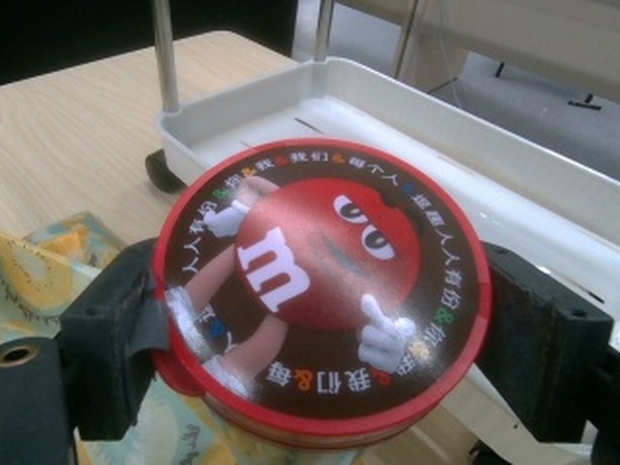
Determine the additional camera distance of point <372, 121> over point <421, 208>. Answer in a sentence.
Taking point <421, 208> as the reference, point <372, 121> is farther away by 11.8 inches.

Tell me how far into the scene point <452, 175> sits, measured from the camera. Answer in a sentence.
The z-distance from the camera to point <452, 175> is 13.6 inches.

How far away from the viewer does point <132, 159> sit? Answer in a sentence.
Measured from the camera, point <132, 159> is 14.9 inches away.

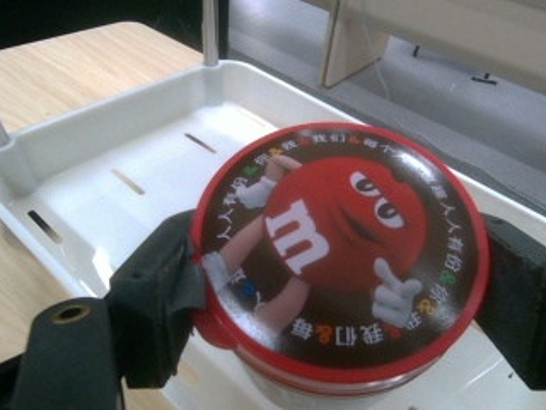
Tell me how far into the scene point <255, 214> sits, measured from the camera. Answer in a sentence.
The z-distance from the camera to point <255, 214> is 3.4 inches.

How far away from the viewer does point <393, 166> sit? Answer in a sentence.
Measured from the camera, point <393, 166> is 3.5 inches away.

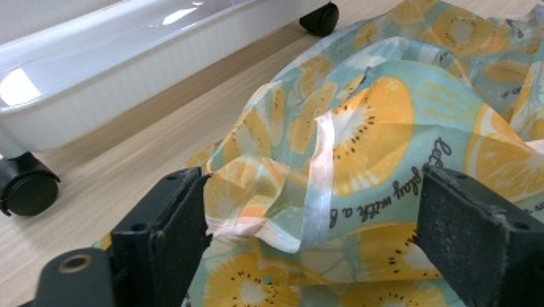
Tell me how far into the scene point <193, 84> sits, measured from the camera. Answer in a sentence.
The z-distance from the camera to point <193, 84> is 12.7 inches.

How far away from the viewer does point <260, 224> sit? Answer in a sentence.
Measured from the camera, point <260, 224> is 5.0 inches away.

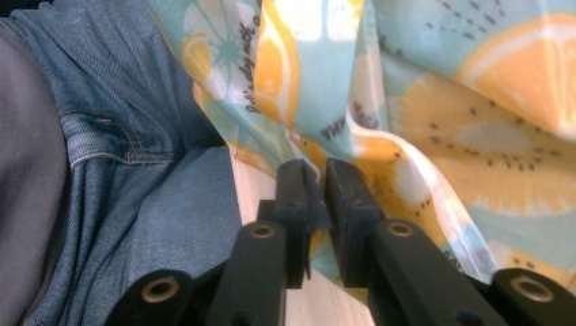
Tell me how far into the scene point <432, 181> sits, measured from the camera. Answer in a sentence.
The z-distance from the camera to point <432, 181> is 3.0 inches.

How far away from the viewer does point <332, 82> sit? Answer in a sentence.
Measured from the camera, point <332, 82> is 3.4 inches away.

